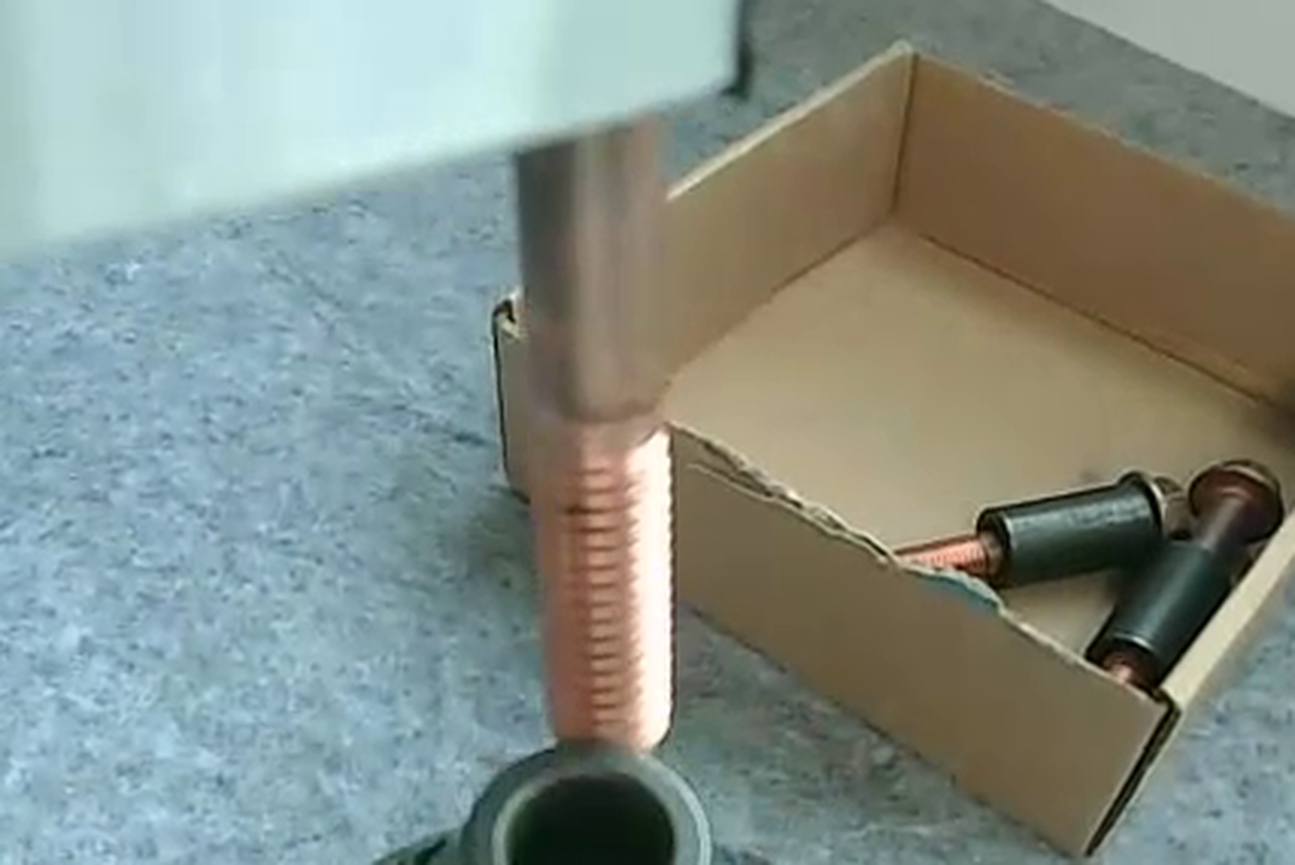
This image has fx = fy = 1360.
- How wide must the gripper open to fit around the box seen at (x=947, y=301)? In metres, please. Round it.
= 0.15
